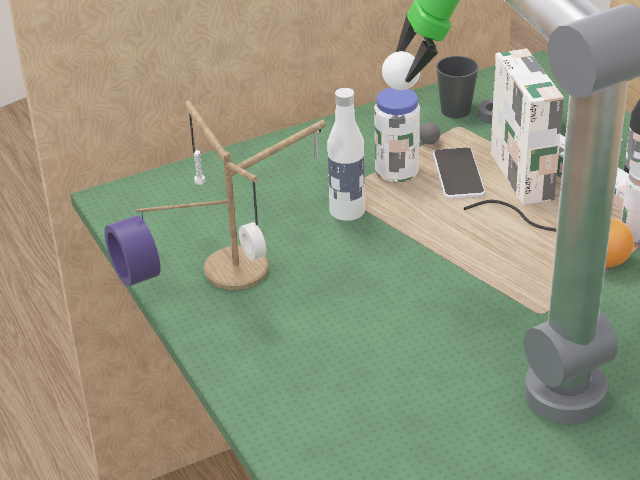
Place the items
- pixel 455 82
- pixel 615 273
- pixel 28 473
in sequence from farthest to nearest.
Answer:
pixel 28 473 → pixel 455 82 → pixel 615 273

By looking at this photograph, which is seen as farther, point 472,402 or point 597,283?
point 472,402

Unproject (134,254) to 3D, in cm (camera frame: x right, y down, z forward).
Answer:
(-27.4, 2.1, 200.1)

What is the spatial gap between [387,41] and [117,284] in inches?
28.46

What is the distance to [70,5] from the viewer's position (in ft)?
7.638

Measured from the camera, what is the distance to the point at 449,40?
277.1 centimetres

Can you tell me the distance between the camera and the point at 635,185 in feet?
7.033

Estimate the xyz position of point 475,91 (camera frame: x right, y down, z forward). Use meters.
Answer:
(0.298, -0.285, 2.601)

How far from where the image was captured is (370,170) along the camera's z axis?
7.867 feet

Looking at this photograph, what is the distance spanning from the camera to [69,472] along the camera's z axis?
3073 mm

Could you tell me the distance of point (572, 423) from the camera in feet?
6.160

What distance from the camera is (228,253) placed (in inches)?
86.44

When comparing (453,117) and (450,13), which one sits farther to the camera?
(453,117)

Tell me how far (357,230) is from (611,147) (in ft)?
2.271

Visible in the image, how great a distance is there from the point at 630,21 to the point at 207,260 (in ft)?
2.853

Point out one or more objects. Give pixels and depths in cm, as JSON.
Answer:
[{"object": "phone", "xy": [458, 173], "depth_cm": 236.5}]

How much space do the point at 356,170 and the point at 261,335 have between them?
34.3 cm

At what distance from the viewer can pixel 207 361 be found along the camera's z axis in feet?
6.596
